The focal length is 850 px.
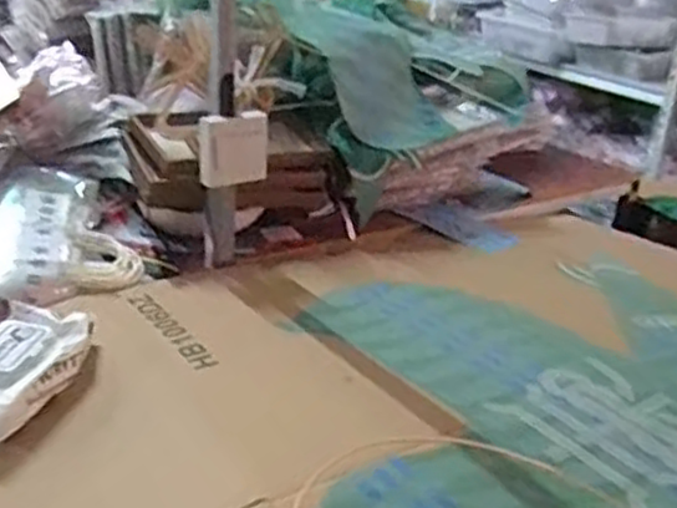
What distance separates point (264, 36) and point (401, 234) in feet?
1.236

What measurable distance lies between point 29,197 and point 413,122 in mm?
726

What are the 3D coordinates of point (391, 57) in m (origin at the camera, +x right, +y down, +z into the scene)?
(0.100, -0.370, 1.602)

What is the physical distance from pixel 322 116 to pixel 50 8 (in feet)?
2.254

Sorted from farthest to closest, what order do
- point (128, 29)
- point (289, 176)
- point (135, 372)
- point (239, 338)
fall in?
point (128, 29), point (289, 176), point (239, 338), point (135, 372)

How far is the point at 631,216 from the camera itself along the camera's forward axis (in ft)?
6.086

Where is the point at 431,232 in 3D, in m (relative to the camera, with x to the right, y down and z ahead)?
(0.150, -0.035, 1.375)

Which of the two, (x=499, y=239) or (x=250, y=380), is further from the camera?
(x=499, y=239)

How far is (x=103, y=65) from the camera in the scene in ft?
4.933

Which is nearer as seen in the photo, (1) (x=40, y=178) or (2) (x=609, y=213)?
(1) (x=40, y=178)

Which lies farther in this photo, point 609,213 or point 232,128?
point 609,213

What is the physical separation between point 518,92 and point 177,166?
39.31 inches

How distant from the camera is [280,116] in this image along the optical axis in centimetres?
134.5

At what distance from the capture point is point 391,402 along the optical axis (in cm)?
83.3

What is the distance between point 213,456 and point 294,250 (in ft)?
1.886

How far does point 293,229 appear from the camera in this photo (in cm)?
135.0

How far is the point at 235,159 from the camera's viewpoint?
1152 millimetres

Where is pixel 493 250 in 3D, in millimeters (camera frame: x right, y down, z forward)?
(243, -5, 1341)

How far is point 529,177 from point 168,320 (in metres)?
1.154

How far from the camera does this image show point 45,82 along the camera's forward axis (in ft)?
4.196

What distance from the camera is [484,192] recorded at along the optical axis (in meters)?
1.630

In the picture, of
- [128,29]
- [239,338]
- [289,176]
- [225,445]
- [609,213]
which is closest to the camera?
[225,445]

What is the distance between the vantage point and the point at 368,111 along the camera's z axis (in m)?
1.607
